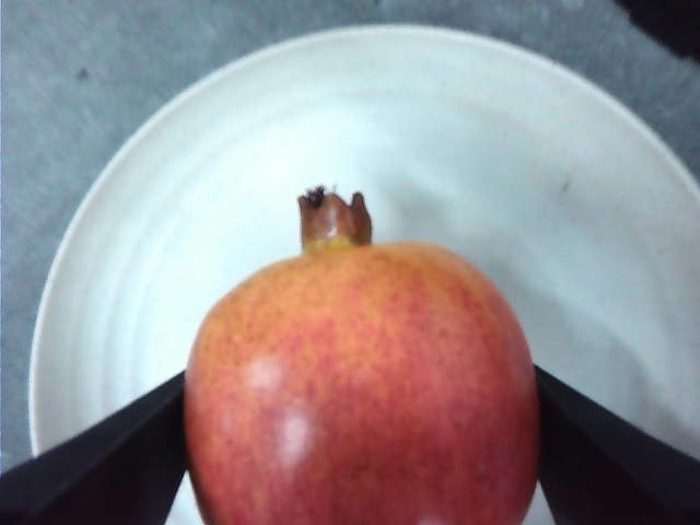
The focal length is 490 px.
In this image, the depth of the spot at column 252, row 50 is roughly 0.183 m.
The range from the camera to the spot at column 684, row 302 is 0.144 m.
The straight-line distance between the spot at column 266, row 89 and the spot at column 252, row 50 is 0.034 m.
